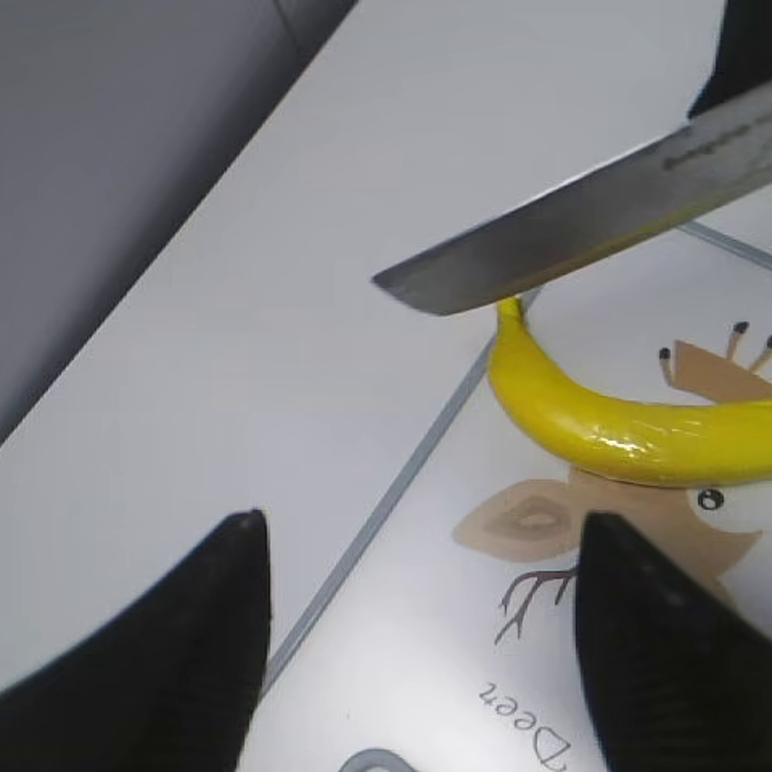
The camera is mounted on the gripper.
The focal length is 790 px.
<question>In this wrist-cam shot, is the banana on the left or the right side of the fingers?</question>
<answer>right</answer>
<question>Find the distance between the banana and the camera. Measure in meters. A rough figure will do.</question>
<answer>0.34</answer>
